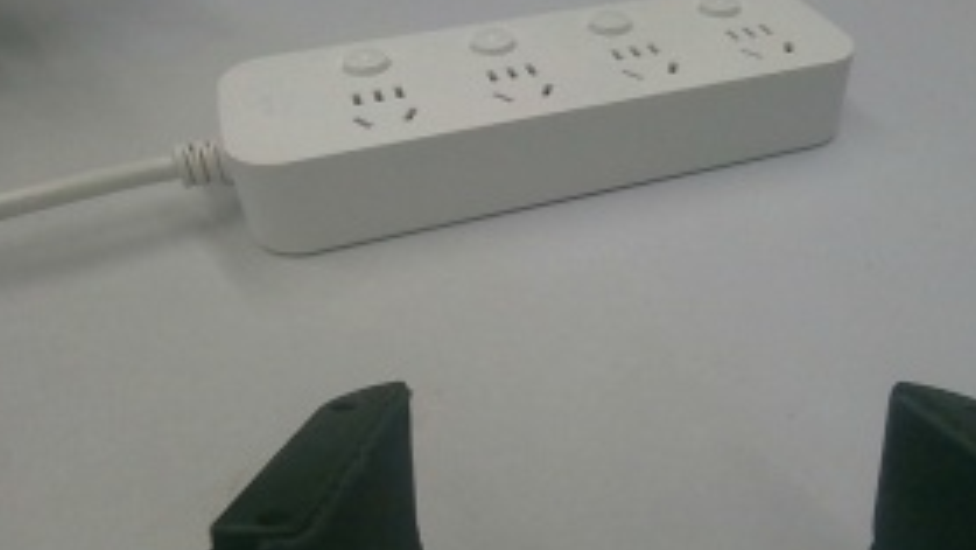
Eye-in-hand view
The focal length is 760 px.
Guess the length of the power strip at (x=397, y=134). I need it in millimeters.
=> around 195 millimeters
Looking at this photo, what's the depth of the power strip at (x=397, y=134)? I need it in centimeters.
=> around 21.2 centimeters
